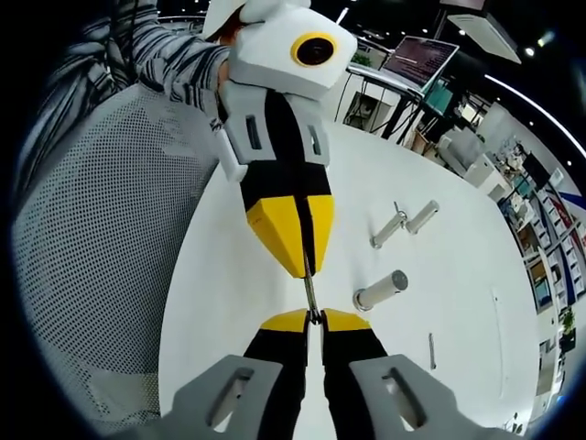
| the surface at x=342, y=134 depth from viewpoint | 41.9 cm |
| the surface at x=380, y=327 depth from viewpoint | 17.8 cm |
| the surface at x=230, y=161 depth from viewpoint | 9.2 cm |
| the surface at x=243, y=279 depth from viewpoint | 17.6 cm |
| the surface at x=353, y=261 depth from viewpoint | 22.1 cm |
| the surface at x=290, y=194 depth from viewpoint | 10.2 cm |
